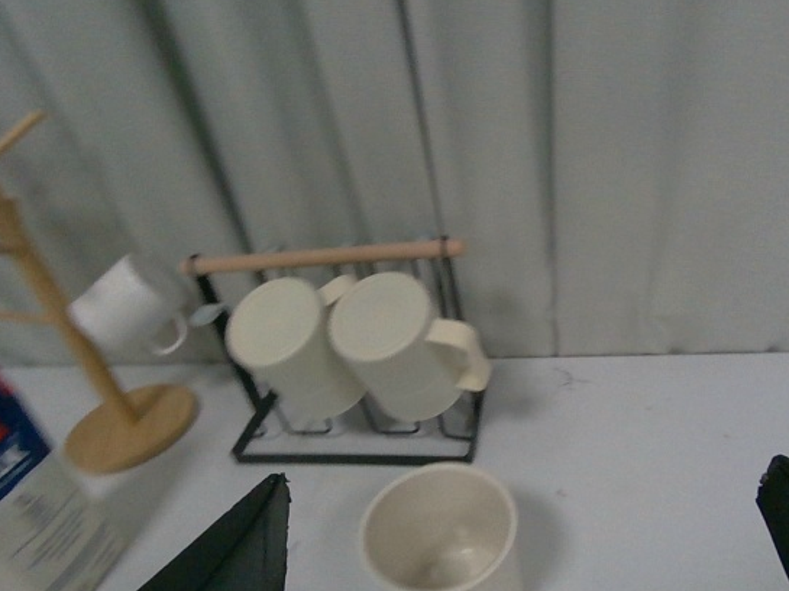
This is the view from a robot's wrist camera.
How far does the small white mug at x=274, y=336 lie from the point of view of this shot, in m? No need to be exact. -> approx. 0.41m
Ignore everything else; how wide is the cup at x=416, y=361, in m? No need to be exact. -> approx. 0.07m
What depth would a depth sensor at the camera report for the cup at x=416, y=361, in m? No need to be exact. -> approx. 0.40m
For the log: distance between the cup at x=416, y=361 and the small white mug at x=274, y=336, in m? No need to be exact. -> approx. 0.10m
